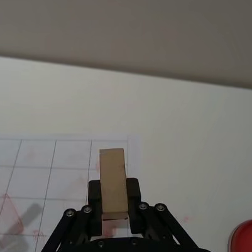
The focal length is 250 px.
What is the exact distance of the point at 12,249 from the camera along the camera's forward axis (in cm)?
21.0

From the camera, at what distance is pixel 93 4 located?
0.280 metres

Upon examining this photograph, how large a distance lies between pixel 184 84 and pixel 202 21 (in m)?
0.073

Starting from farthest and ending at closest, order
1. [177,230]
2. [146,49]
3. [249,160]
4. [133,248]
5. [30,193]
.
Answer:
1. [146,49]
2. [249,160]
3. [30,193]
4. [177,230]
5. [133,248]

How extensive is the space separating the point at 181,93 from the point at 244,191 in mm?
126

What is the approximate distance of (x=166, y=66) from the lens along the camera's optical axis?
13.34 inches

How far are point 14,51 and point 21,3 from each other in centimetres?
8.7

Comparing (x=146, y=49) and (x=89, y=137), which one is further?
(x=146, y=49)

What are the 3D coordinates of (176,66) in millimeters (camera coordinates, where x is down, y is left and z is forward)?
(-80, -67, 336)

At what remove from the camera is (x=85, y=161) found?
25.6cm

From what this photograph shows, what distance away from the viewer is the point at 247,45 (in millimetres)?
295

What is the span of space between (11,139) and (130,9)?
198 millimetres

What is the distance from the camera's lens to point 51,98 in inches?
11.41

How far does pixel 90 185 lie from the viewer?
0.169m

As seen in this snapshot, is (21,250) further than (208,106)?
No

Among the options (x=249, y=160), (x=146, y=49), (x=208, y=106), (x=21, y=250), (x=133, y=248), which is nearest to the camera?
(x=133, y=248)

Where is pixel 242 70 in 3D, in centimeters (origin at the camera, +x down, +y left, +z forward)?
(-7.1, -14.8, 32.4)

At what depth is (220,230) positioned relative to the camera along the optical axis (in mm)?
233

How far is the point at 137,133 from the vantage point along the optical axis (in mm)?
275

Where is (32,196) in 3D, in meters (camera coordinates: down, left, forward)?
(0.069, 0.091, 0.236)

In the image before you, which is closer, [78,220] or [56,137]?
[78,220]

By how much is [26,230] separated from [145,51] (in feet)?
0.815
